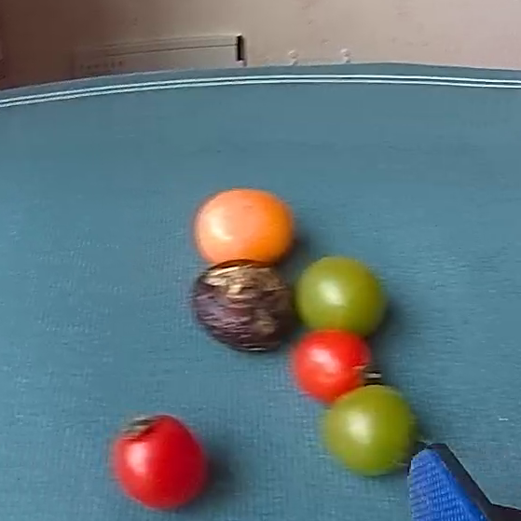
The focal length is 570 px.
> To keep a tool well away from the red tomato seen at (x=157, y=461), on which side of the dark wrinkled fruit seen at (x=241, y=308) should it wait, right or left in the image?
Right.
> If the red tomato seen at (x=157, y=461) were dragged vertically to the bottom of the photo, would the bottom-right quarter contain it?
No.
> If each object's y is its pixel distance from the top edge of the image, which is nearer zero, the dark wrinkled fruit seen at (x=241, y=308) or the red tomato seen at (x=157, y=461)?
The dark wrinkled fruit.
